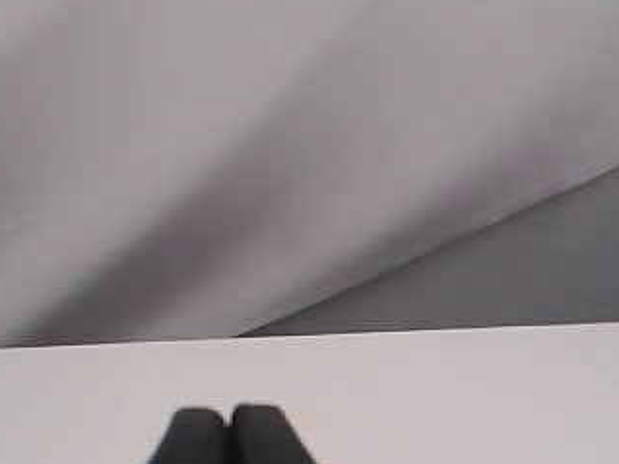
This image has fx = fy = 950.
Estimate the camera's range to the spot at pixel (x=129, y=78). About 66.3 centimetres
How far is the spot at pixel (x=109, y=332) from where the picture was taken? About 75.1 centimetres
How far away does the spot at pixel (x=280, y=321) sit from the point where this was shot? About 75.5 centimetres
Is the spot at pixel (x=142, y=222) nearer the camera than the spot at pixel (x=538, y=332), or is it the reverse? The spot at pixel (x=538, y=332)
